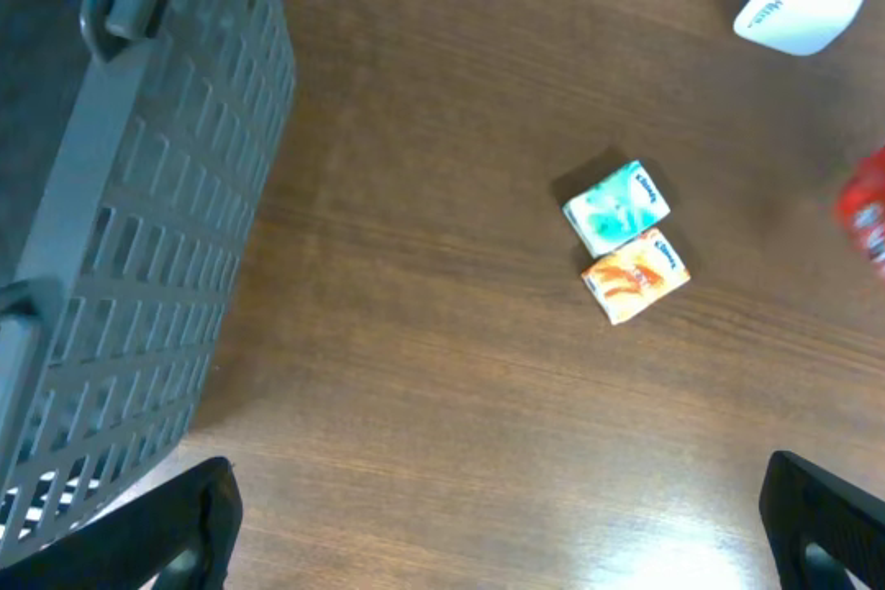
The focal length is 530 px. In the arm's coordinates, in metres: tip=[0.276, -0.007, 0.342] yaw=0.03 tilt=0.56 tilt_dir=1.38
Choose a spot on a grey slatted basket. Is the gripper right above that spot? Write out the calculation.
Grey slatted basket: pixel (94, 369)
Where the gripper would land: (445, 372)
Error right in the picture ≈ -0.162 m
Error up in the picture ≈ 0.011 m
Picture right, in the arm's axes = (cos(yaw), sin(yaw)) = (cos(0.03), sin(0.03)) = (1.000, 0.030)
Picture up, in the arm's axes = (-sin(yaw), cos(yaw)) = (-0.030, 1.000)
Move = error right × picture right + error up × picture up = -0.162 × (1.000, 0.030) + 0.011 × (-0.030, 1.000) = (-0.162, 0.006) m
Goal = tip + move = (0.276, -0.007) + (-0.162, 0.006) = (0.114, -0.001) m
Distance to move = √((-0.162)² + 0.006²) = 0.162 m
Lined up (within 0.02 m)? 0.162 ≥ 0.02, so no
